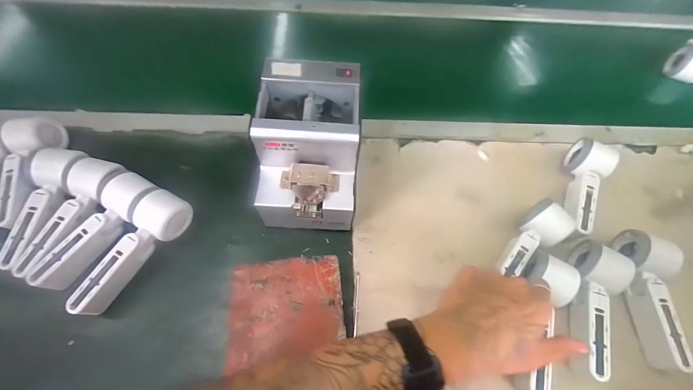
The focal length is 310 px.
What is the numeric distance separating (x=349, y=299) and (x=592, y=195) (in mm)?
376

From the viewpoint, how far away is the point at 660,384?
373 millimetres

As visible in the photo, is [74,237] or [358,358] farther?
[74,237]

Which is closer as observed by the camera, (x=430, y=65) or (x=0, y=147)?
(x=0, y=147)

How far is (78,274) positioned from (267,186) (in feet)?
0.846

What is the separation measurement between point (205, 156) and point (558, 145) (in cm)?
57.8

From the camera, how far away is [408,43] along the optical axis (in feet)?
2.791

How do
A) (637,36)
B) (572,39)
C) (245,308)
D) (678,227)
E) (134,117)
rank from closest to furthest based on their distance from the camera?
(245,308) → (678,227) → (134,117) → (637,36) → (572,39)

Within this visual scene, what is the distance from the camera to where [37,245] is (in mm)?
357

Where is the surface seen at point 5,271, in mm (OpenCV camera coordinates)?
(-396, 89, 358)

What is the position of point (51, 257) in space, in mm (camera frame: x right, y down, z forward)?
(-342, 73, 357)

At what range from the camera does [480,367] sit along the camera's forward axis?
274 mm

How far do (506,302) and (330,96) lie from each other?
0.306m

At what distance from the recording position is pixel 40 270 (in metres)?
0.353

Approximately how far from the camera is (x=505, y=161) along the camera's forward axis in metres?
0.501

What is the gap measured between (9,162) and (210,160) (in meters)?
0.233

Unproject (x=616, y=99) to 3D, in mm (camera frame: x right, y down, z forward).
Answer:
(1090, -385, 1242)

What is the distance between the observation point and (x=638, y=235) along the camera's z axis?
406 mm

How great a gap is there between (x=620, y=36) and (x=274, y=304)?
61.51 inches

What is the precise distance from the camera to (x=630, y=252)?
0.413 m

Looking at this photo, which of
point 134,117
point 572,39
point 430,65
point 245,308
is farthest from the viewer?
point 572,39

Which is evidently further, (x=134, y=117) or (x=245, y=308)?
(x=134, y=117)

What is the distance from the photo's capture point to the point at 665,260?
397 millimetres
